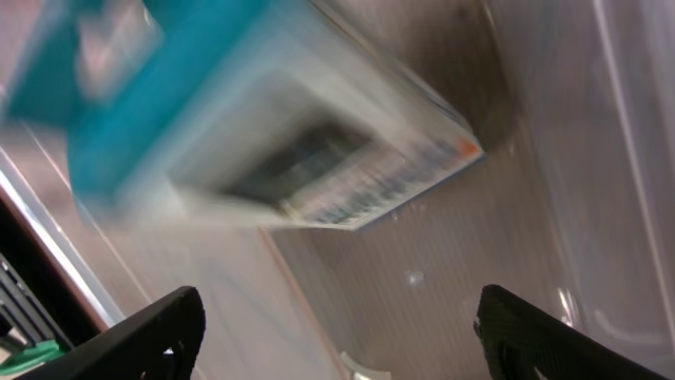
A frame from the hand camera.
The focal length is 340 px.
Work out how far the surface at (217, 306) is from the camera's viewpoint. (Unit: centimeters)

26.3 centimeters

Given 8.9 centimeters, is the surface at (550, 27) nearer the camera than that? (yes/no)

No

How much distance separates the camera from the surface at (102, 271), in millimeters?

281 millimeters

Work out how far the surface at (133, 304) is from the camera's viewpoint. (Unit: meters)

0.288 meters

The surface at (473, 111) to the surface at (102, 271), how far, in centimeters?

30.3 centimeters

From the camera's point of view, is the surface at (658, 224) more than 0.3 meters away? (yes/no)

No

